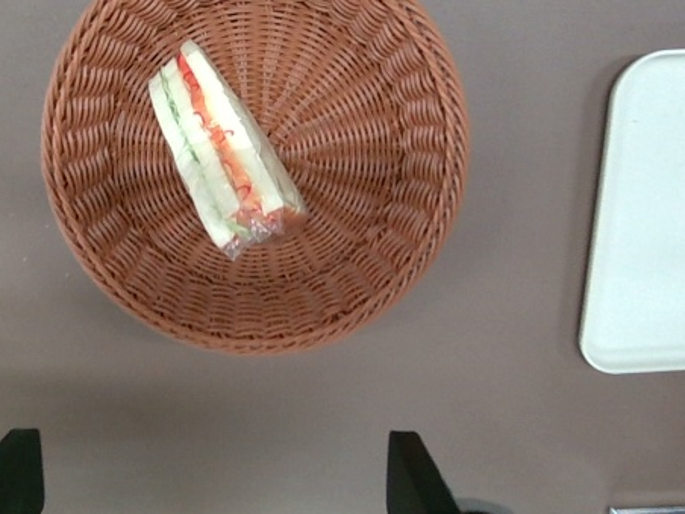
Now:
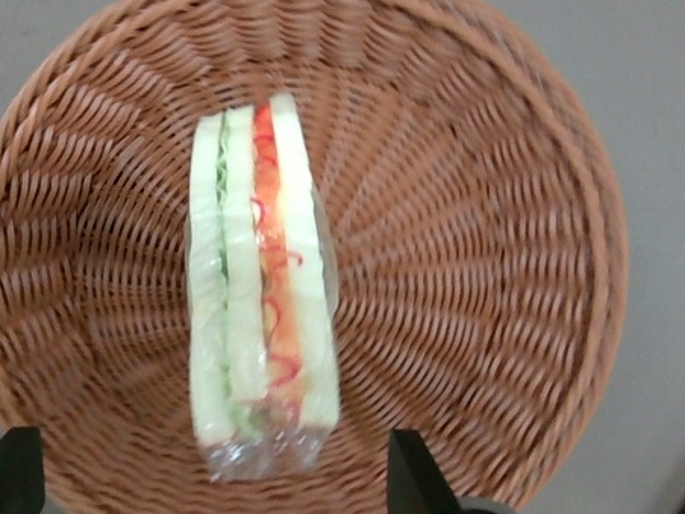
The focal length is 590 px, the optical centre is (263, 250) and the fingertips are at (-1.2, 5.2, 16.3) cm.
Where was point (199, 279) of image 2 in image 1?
[184, 169]
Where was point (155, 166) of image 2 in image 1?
[139, 123]
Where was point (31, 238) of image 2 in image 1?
[92, 202]
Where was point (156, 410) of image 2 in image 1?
[218, 270]
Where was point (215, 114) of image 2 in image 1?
[156, 74]
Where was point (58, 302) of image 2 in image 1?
[127, 233]
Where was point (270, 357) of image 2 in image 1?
[236, 189]
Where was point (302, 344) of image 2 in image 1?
[248, 173]
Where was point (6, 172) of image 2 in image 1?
[59, 169]
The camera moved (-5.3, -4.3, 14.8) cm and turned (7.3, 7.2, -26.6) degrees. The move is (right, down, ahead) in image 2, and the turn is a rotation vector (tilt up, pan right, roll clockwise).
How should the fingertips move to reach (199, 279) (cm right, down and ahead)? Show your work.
Same point in image 1: (184, 169)
Lens distortion: small
Without the rotation = (184, 169) rotated by (-7.3, -7.2, 26.6) degrees = (139, 197)
Disparity in y = 197 - 279 = -82 px
Pixels from centre = 197 - 250 = -53 px
Depth = (focal length * move down - pixels from centre * move ahead) / disparity = (590 * (-4.3) - (-53) * 14.8) / (-82) = (-2537 - (-784.4)) / (-82) = -1752.6 / (-82) = 21.4 cm
Right of the camera = (x - centre x) * depth / focal length = (199 - 263) * 21.4 / 590 = -2.3 cm
Down from the camera = (y - centre y) * depth / focal length = (279 - 250) * 21.4 / 590 = 1.1 cm
From the fingertips = (right, down, depth) - fingertips = (-2.3, 1.1, 21.4) - (-1.2, 5.2, 16.3) = (-1.1, -4.1, 5.1) cm
Between the fingers? no
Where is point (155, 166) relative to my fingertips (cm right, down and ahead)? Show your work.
Same point in image 1: (139, 123)
Lens distortion: small
Without the rotation = (139, 123) rotated by (-7.3, -7.2, 26.6) degrees = (120, 136)
Disparity in x = 120 - 155 = -35 px
Pixels from centre = 120 - 263 = -143 px
Depth = (focal length * move right - pixels from centre * move ahead) / disparity = (590 * (-5.3) - (-143) * 14.8) / (-35) = (-3127 - (-2116.4)) / (-35) = -1010.6 / (-35) = 28.9 cm
Right of the camera = (x - centre x) * depth / focal length = (155 - 263) * 28.9 / 590 = -5.3 cm
Down from the camera = (y - centre y) * depth / focal length = (166 - 250) * 28.9 / 590 = -4.1 cm
From the fingertips = (right, down, depth) - fingertips = (-5.3, -4.1, 28.9) - (-1.2, 5.2, 16.3) = (-4.1, -9.3, 12.6) cm
Between the fingers? no
